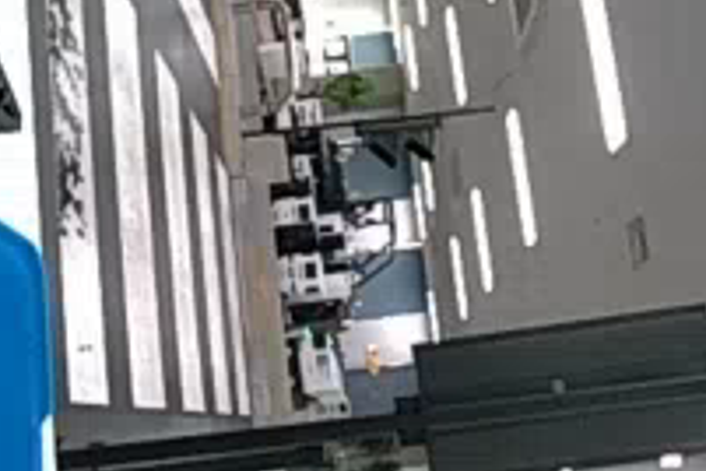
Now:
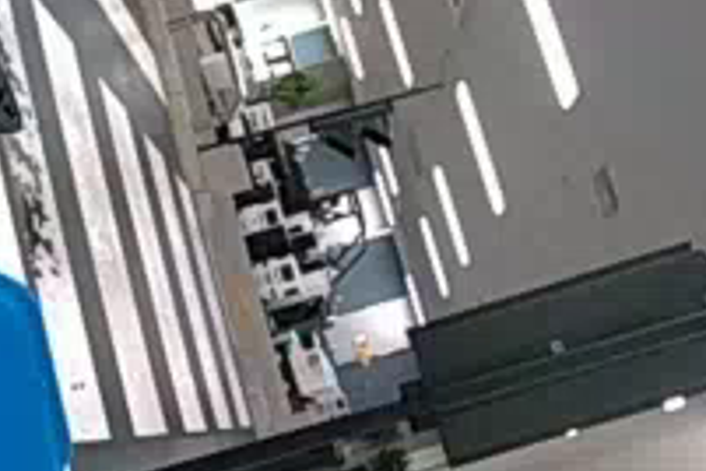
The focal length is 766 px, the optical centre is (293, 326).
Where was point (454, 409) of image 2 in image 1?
[448, 430]
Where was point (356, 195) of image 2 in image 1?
[392, 204]
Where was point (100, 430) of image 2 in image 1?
[99, 394]
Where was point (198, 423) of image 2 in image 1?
[197, 403]
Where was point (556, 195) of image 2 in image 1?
[589, 235]
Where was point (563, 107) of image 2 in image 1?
[610, 150]
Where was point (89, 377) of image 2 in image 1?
[97, 341]
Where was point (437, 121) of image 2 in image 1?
[482, 144]
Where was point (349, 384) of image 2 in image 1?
[354, 390]
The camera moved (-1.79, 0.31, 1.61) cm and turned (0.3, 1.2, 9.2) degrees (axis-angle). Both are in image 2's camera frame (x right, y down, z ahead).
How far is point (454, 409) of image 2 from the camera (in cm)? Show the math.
Match in image 1: (448, 430)
Lens distortion: small
With the camera's turn undone = (448, 430) rotated by (-0.3, -1.2, -9.2) degrees = (446, 409)
Parallax in x = 446 − 454 = -8 px, too small to triangulate
Depth by eye ≈ 169.3 cm
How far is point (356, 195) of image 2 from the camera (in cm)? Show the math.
Match in image 1: (392, 204)
Lens distortion: small
With the camera's turn undone = (392, 204) rotated by (-0.3, -1.2, -9.2) degrees = (355, 195)
Parallax in x = 355 − 356 = -1 px, too small to triangulate
Depth by eye ≈ 890.6 cm
